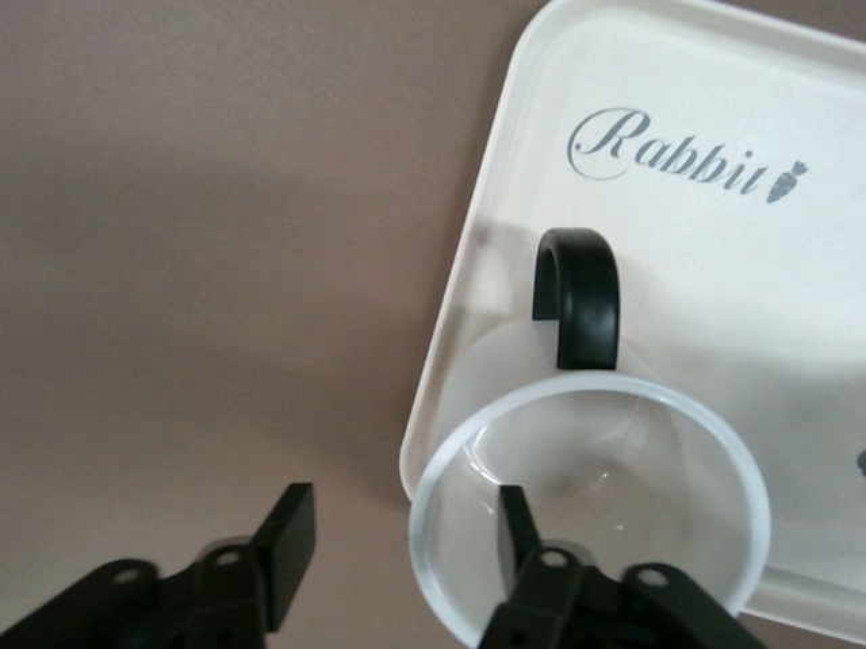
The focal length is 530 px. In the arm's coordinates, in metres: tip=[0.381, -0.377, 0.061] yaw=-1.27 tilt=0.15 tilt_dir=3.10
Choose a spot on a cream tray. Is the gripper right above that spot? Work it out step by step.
Cream tray: at (704, 258)
Going straight down, the gripper lands at: (420, 444)
Offset right in the image ≈ 0.114 m
Offset up in the image ≈ 0.076 m
Image right, in the arm's axes = (cos(yaw), sin(yaw)) = (cos(-1.27), sin(-1.27)) = (0.296, -0.955)
Image up, in the arm's axes = (-sin(yaw), cos(yaw)) = (0.955, 0.296)
Move = offset right · image right + offset up · image up = 0.114 · (0.296, -0.955) + 0.076 · (0.955, 0.296) = (0.106, -0.086) m
Goal = tip + move = (0.381, -0.377) + (0.106, -0.086) = (0.487, -0.463) m
Length of the move = √(0.106² + (-0.086)²) = 0.136 m
Lined up (within 0.02 m)? 0.136 ≥ 0.02, so no
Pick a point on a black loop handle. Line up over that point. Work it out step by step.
Black loop handle: at (589, 304)
Going straight down, the gripper lands at: (420, 444)
Offset right in the image ≈ 0.053 m
Offset up in the image ≈ 0.073 m
Image right, in the arm's axes = (cos(yaw), sin(yaw)) = (cos(-1.27), sin(-1.27)) = (0.296, -0.955)
Image up, in the arm's axes = (-sin(yaw), cos(yaw)) = (0.955, 0.296)
Move = offset right · image right + offset up · image up = 0.053 · (0.296, -0.955) + 0.073 · (0.955, 0.296) = (0.085, -0.029) m
Goal = tip + move = (0.381, -0.377) + (0.085, -0.029) = (0.466, -0.406) m
Length of the move = √(0.085² + (-0.029)²) = 0.090 m
Lined up before moving (within 0.02 m)? 0.090 ≥ 0.02, so no
